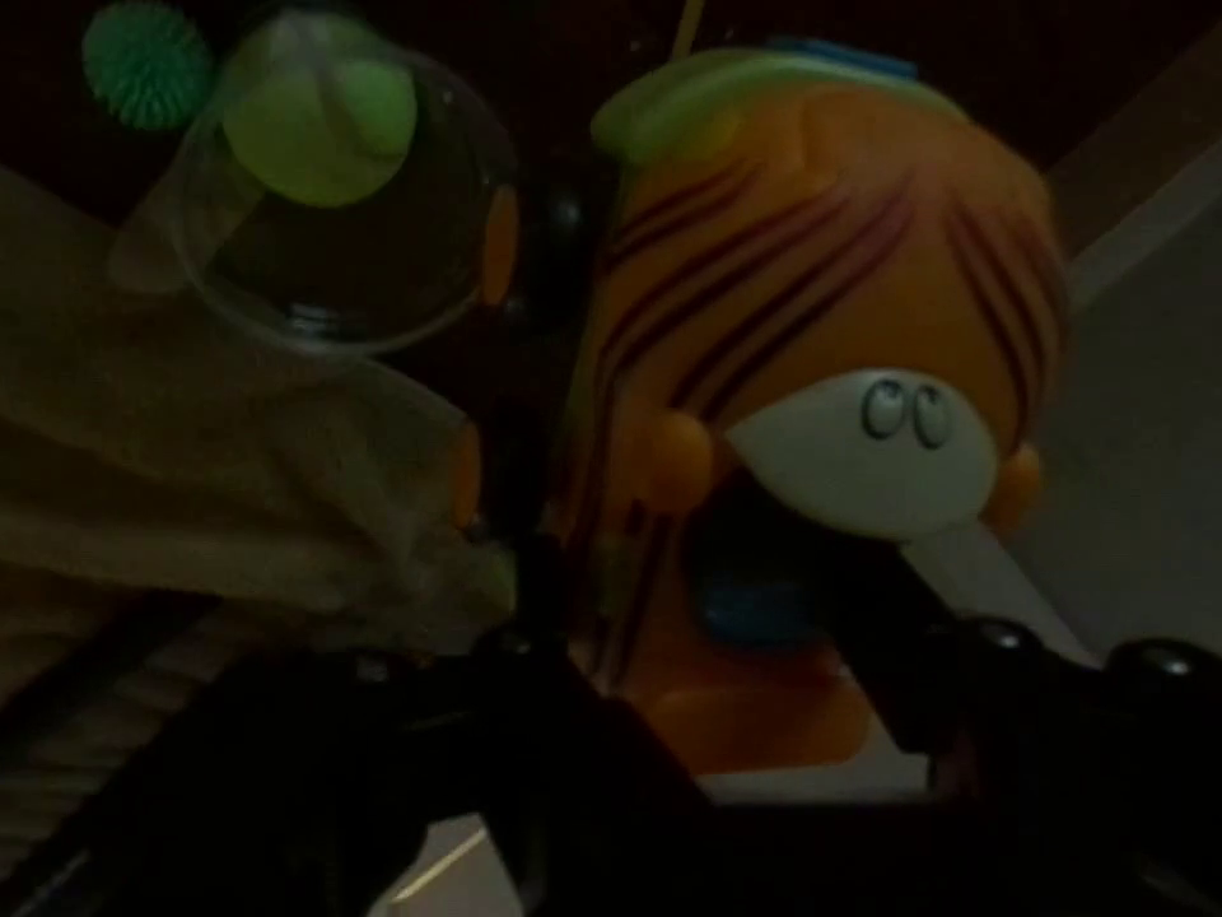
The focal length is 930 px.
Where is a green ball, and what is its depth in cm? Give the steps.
Position in the image: (148, 55)
Edge pixels: (84, 65), (214, 65)
Apparent size = 214 − 84 = 130 px
Physical size ≈ 3.8 cm
Distance from the camera = focal length × physical size / apparent size = 930 × 3.8 / 130 = 27.2 cm
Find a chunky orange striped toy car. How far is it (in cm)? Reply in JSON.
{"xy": [820, 352], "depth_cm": 13.8}
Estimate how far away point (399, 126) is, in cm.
29.0
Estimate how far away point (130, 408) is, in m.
0.389
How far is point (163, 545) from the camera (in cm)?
44.3
